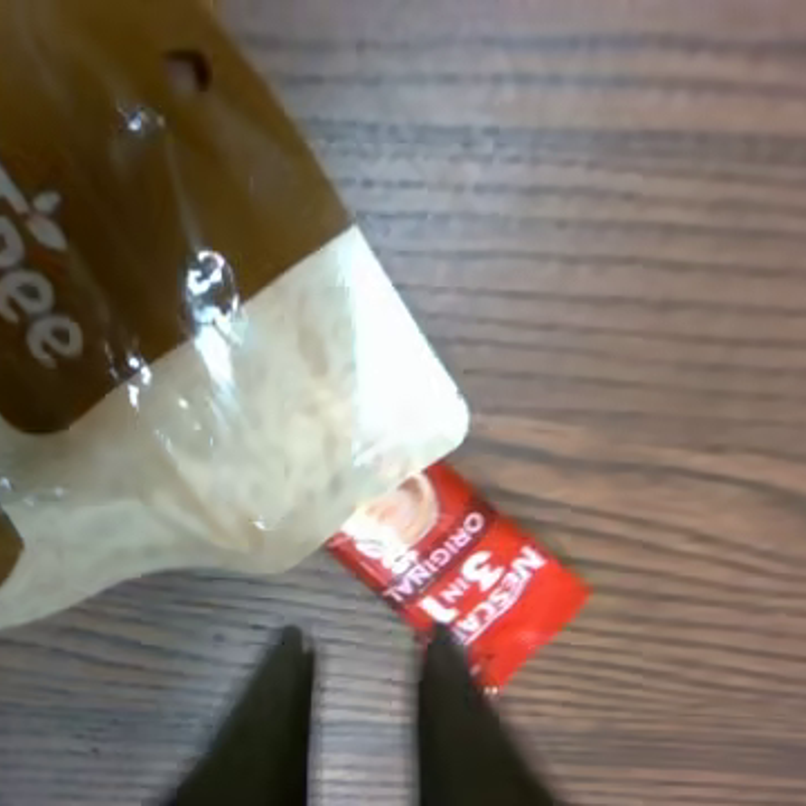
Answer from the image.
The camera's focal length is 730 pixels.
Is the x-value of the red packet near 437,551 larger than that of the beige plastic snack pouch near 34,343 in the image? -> yes
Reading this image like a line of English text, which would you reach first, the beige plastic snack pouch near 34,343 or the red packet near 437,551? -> the beige plastic snack pouch
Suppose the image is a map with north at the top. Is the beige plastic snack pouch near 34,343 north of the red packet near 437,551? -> yes
